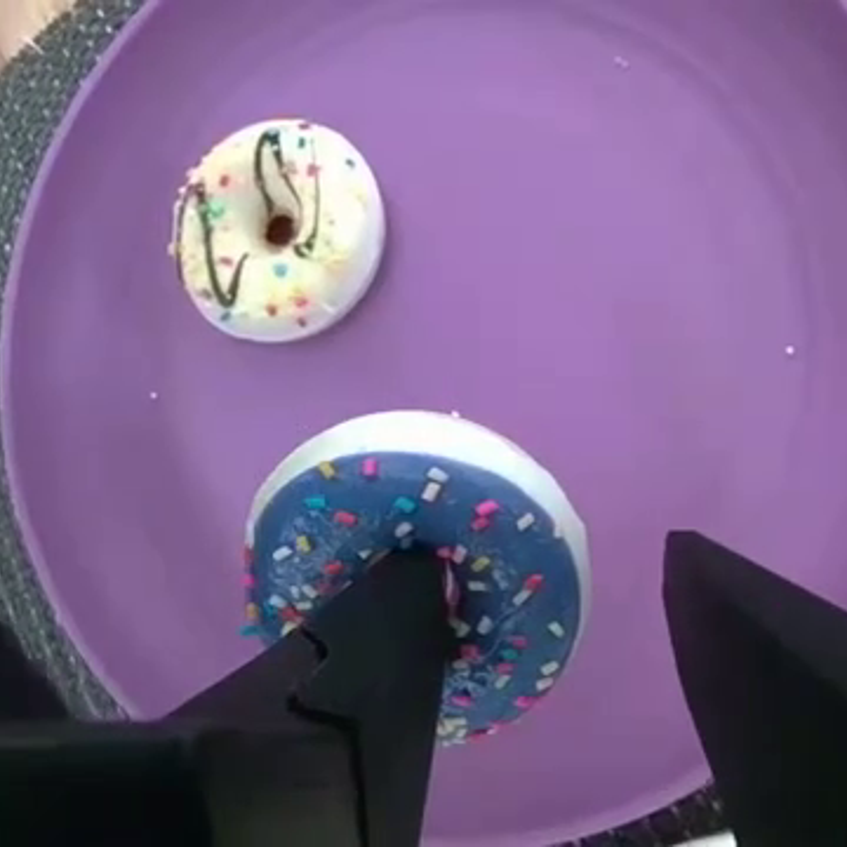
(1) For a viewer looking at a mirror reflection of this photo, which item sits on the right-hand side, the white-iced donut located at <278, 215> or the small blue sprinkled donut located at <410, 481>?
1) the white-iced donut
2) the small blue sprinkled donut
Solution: 1) the white-iced donut
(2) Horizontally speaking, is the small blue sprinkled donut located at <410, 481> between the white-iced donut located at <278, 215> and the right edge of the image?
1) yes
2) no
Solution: 1) yes
